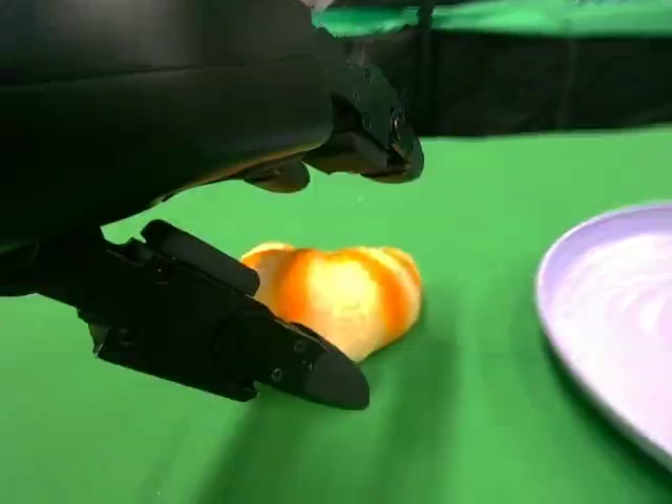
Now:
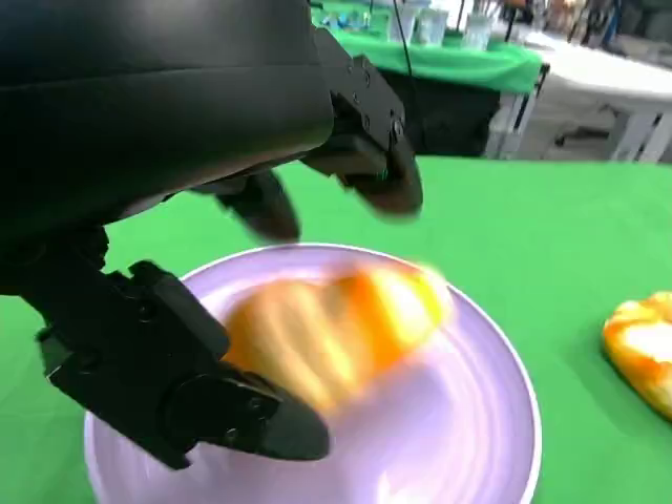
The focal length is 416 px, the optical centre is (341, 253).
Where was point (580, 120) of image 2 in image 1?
out of view
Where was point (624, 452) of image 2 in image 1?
out of view
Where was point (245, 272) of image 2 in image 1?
[624, 229]
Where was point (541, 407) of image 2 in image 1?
out of view
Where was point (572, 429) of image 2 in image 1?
out of view
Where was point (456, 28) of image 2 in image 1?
out of view
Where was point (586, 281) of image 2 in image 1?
out of view
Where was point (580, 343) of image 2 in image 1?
out of view
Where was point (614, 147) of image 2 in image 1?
out of view
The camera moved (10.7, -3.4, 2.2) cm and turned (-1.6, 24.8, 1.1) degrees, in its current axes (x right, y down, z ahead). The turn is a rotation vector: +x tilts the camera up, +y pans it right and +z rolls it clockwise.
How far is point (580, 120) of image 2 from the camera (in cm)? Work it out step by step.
In image 1: out of view, so can't triangulate
Depth by eye ≈ 307.5 cm
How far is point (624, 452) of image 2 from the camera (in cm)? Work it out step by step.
In image 1: out of view, so can't triangulate
Depth by eye ≈ 19.9 cm
